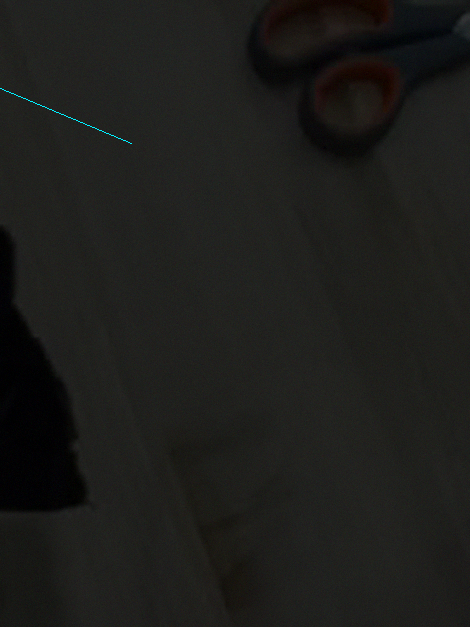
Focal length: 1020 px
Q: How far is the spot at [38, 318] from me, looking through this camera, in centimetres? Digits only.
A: 42.5
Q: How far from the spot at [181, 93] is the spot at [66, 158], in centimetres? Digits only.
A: 6.1
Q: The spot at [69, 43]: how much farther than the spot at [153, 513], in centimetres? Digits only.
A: 6.4
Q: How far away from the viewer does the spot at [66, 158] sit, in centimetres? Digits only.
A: 45.3
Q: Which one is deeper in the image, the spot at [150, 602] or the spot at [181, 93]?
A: spot at [181, 93]
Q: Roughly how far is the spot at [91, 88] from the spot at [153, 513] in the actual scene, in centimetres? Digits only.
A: 18.8
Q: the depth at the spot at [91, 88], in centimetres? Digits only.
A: 46.7
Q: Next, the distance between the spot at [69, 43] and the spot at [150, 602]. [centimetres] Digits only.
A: 24.6
